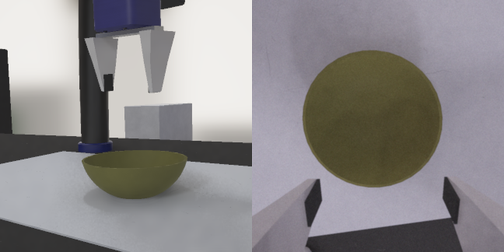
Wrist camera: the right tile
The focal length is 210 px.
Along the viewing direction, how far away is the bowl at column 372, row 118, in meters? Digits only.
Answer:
0.259
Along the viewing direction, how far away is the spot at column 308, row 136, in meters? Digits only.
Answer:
0.223
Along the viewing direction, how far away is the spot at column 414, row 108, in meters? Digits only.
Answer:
0.244
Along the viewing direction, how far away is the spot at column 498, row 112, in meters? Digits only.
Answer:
0.250
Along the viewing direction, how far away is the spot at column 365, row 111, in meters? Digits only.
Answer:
0.258
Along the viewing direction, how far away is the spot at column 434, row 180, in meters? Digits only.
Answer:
0.276
